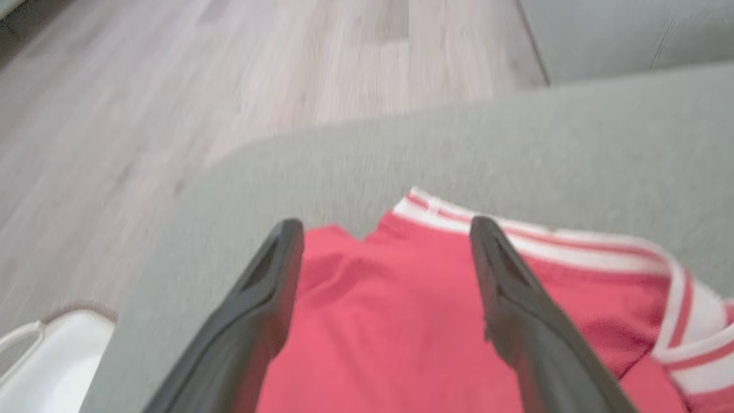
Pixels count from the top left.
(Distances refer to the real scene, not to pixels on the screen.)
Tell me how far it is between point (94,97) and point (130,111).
It comes to 8 in.

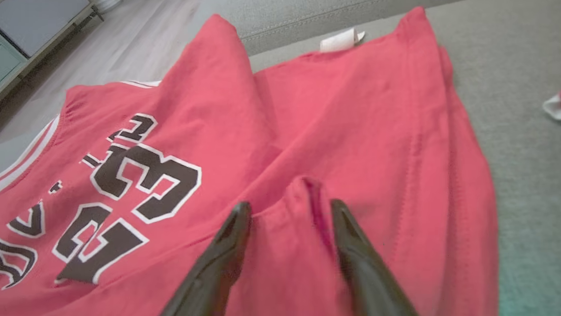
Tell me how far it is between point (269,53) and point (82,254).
It comes to 9 in.

